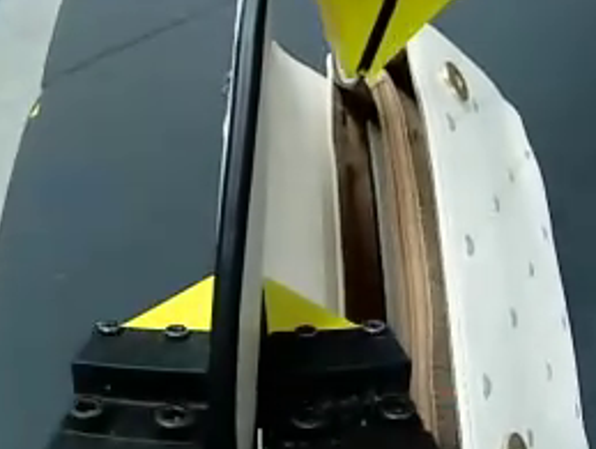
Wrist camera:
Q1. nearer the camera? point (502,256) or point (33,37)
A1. The nearer one is point (502,256).

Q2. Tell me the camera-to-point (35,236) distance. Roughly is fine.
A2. I'd estimate 40 cm.

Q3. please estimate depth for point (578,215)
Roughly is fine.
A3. 26 cm from the camera.

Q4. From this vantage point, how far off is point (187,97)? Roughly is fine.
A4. 40 cm from the camera.

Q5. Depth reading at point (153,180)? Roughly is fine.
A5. Roughly 38 cm from the viewpoint.

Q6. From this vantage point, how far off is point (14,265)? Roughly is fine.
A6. 39 cm.

